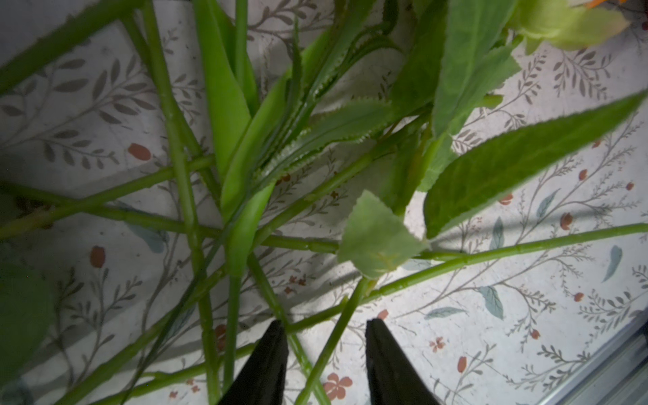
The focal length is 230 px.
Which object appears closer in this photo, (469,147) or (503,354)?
(469,147)

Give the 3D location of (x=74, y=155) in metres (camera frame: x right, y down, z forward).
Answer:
(-0.107, -0.019, 0.098)

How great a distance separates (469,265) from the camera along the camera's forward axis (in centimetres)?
14.4

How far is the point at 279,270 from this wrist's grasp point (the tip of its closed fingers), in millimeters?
38

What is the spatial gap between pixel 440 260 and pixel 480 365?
82mm

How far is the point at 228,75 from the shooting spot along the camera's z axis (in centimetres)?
8.5

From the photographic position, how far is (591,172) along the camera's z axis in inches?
6.19

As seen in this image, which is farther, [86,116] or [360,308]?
[360,308]

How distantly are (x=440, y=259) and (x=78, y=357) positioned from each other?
18.9cm

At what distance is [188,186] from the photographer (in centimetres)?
10.6

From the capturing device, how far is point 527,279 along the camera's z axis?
0.510 feet

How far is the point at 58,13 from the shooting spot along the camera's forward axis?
0.303 feet

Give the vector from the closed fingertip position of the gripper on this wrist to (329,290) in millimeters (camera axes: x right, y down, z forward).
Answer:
(3, -5, 31)

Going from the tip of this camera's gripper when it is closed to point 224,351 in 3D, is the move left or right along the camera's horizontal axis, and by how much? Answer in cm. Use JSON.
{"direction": "left", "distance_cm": 5.1}

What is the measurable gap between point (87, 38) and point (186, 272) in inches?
4.04

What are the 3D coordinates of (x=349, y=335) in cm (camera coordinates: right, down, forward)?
(1.5, 7.2, 13.2)

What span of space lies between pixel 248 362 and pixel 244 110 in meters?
0.081

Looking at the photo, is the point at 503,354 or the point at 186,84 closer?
the point at 186,84

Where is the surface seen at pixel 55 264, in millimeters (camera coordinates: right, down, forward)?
(-118, 26, 100)

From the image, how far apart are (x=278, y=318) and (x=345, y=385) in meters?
0.059

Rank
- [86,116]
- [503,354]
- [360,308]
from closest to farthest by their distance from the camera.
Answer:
[86,116]
[360,308]
[503,354]

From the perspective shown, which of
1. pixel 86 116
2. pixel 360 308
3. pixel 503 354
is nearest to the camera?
pixel 86 116

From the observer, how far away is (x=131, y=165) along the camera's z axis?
102mm

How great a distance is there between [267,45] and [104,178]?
0.305 feet

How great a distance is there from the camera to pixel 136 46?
9.8 cm

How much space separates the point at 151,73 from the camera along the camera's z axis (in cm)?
10.0

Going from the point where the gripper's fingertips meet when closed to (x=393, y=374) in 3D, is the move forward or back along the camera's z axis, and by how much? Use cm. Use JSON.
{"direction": "back", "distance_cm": 3.0}
